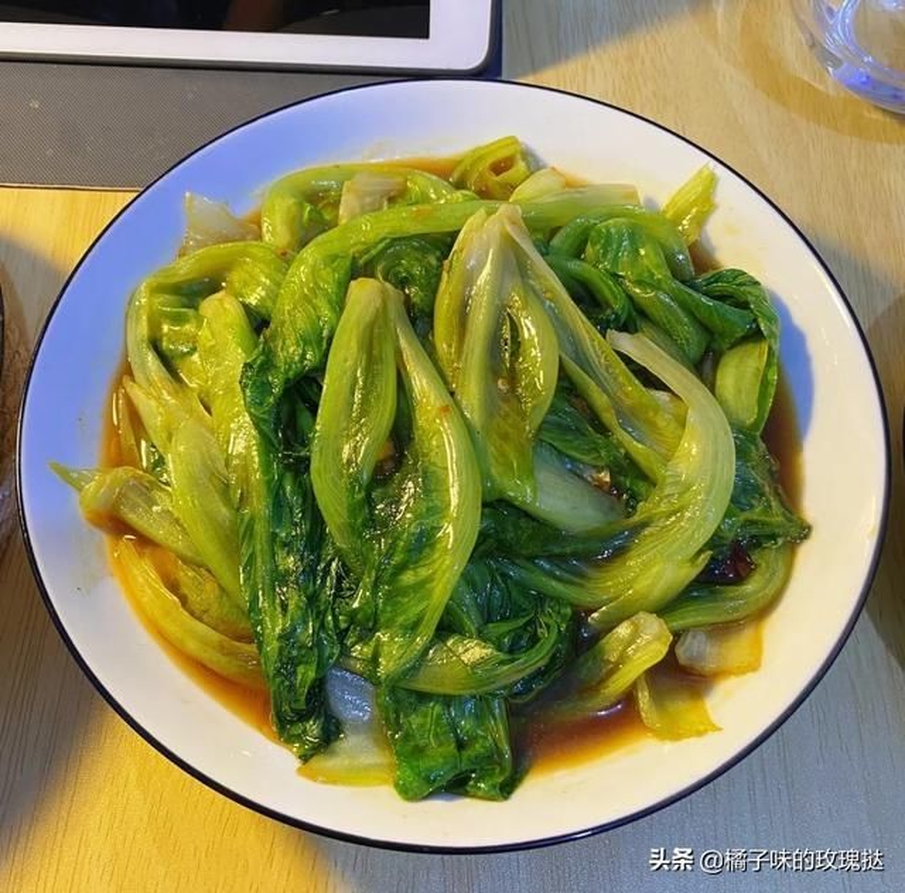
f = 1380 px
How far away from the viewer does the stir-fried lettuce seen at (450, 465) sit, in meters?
0.353 m
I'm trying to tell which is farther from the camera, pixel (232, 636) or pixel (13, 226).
pixel (13, 226)
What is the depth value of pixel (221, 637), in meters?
0.375 m
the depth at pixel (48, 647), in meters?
0.408 m
